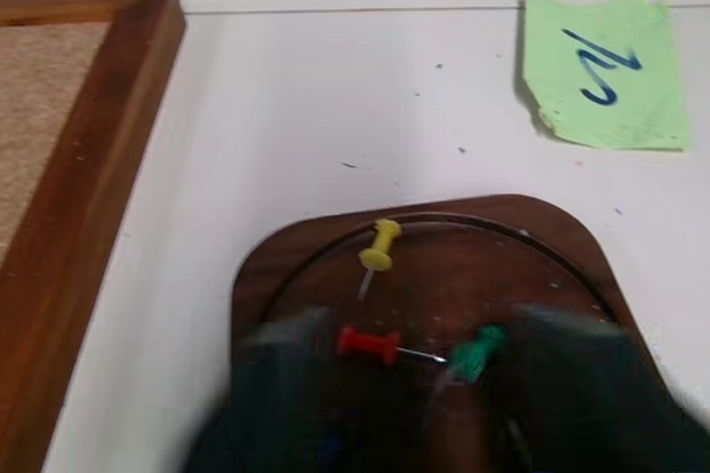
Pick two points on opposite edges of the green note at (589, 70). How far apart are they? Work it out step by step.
True span ≈ 5.8 cm
Opposite edges: (523, 70), (677, 70)
Span in pixels = 677 - 523 = 154 px
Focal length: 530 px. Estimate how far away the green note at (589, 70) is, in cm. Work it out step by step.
Distance = focal length · true span / span in pixels = 530 · 5.8 / 154 = 20.0 cm
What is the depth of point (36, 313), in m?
0.131
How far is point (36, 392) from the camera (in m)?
0.123
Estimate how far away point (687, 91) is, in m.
0.188
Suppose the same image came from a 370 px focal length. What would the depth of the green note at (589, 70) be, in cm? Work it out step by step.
Distance = focal length · true span / span in pixels = 370 · 5.8 / 154 = 13.9 cm
